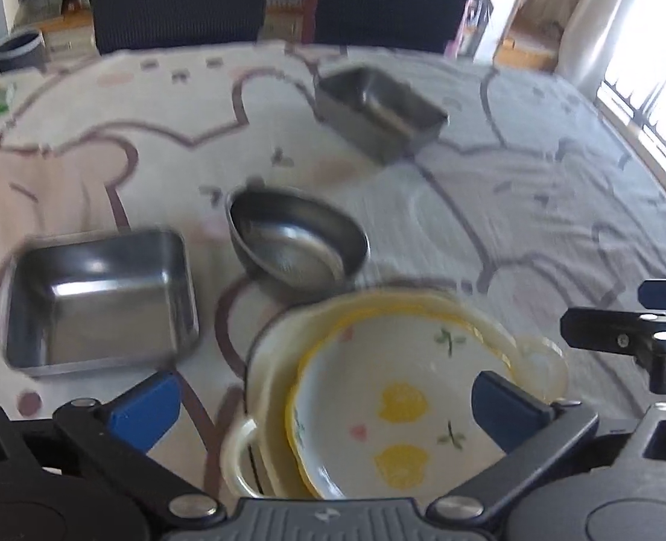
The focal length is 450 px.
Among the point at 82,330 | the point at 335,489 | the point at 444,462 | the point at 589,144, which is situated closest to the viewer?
the point at 335,489

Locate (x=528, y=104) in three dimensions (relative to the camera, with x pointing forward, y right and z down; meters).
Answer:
(0.648, 0.317, -0.270)

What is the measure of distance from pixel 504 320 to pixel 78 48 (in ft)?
6.99

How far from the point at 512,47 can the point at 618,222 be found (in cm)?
235.2

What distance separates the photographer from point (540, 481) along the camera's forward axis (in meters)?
0.07

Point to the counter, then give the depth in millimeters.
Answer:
[539,169], 535 millimeters

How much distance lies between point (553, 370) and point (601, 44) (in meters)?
2.95

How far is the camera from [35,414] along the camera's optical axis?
253 millimetres

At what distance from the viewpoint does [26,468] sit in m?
0.06

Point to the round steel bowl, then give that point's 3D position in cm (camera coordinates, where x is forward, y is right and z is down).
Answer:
[297,241], at (38.5, -3.0, -2.5)

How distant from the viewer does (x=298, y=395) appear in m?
0.24

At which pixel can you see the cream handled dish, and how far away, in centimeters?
(539, 362), 28.4 centimeters

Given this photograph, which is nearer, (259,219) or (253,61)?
(259,219)

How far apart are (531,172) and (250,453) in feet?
1.57

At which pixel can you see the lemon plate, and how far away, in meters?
(388, 404), 0.281 meters

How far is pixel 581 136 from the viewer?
0.63m

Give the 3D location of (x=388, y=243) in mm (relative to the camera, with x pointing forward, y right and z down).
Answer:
(407, 50, -24)

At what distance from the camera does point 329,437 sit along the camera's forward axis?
0.26 metres

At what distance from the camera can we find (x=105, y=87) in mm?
478

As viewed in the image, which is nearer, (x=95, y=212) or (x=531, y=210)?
(x=95, y=212)

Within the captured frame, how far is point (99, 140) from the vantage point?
1.383ft

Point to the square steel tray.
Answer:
(98, 295)
